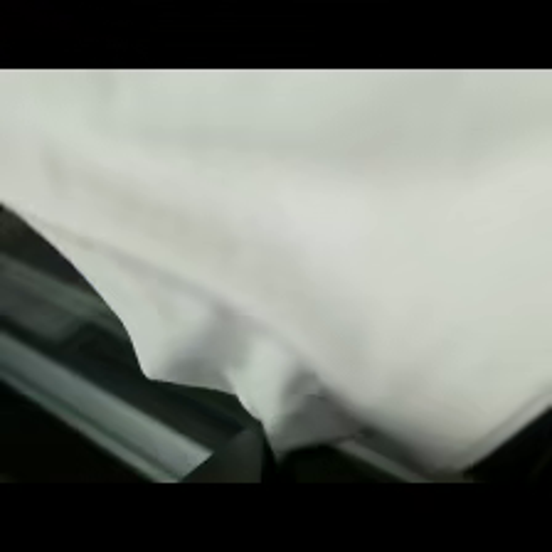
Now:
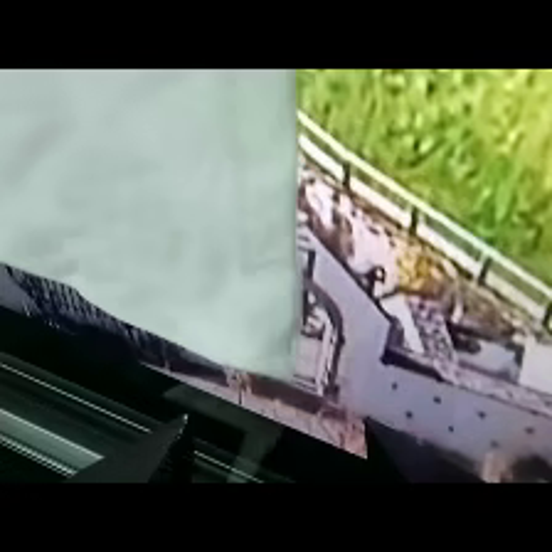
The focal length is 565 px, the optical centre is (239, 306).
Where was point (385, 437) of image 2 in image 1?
on the gripper
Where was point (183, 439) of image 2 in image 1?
on the gripper
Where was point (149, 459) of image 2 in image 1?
on the gripper
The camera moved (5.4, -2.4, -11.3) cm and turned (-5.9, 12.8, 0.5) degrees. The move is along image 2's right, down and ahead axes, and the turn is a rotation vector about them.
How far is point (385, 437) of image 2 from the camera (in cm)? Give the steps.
Same point in image 1: it moves with the camera, so can't triangulate
Depth by eye ≈ 17.9 cm
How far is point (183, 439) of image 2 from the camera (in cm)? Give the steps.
Same point in image 1: it moves with the camera, so can't triangulate
Depth by eye ≈ 18.0 cm
